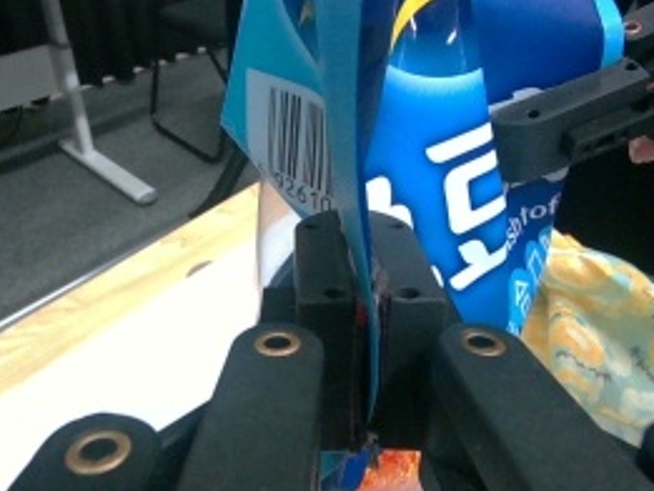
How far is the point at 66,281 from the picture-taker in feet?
4.51

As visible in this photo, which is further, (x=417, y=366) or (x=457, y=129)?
(x=457, y=129)

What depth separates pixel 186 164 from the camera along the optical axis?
6.027ft

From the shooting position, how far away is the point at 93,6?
2081 mm

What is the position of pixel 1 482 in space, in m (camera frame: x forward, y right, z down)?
(0.342, -0.212, 0.154)

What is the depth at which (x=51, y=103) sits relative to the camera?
6.969 ft

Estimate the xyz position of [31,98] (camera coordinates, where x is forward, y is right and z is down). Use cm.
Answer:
(161.4, -90.9, -45.0)

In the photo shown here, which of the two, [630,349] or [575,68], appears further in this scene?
[630,349]

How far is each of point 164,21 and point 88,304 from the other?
1.50 m

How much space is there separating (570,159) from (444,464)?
10.3cm

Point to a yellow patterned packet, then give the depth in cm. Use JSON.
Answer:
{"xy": [607, 341], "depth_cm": 43.2}

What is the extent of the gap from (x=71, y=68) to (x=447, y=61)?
5.796 feet

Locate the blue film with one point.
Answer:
(419, 179)

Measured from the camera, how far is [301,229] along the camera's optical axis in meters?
0.10

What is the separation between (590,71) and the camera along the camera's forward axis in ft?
0.49

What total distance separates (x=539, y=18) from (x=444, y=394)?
4.54 inches

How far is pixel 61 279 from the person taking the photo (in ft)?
4.53

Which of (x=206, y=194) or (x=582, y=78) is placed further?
(x=206, y=194)

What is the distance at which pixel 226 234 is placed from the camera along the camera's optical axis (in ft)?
1.93
